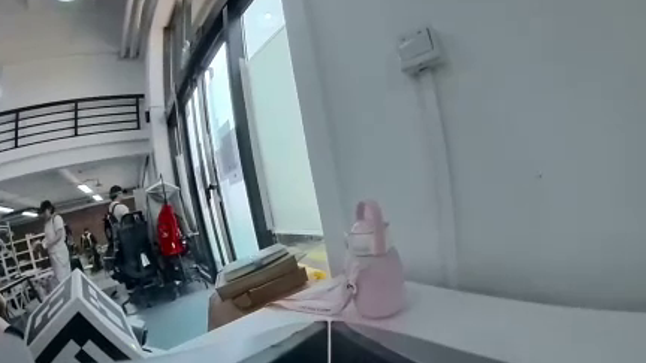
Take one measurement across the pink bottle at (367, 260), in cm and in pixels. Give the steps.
Real size ≈ 8.8 cm
Opposite edges: (346, 267), (396, 251)
Apparent size = √((396 − 346)² + (267 − 251)²) = 52 px
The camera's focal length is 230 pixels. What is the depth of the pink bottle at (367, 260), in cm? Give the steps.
Distance = focal length × real size / apparent size = 230 × 8.8 / 52 = 38.9 cm
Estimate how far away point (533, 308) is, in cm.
28.1
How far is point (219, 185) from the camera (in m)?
1.950
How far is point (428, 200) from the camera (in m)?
0.470
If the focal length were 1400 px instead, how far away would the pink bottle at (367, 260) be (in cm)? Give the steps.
Distance = focal length × real size / apparent size = 1400 × 8.8 / 52 = 236.9 cm
